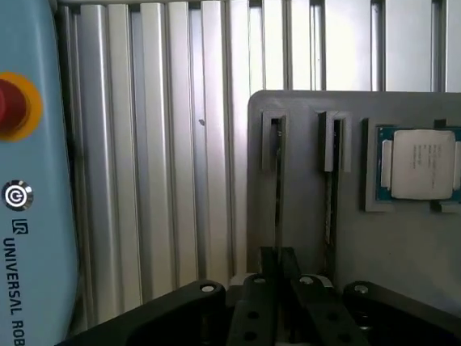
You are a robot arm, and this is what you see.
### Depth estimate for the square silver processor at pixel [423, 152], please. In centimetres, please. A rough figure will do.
19 cm.

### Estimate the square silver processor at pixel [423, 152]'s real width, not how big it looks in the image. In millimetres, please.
38 mm.

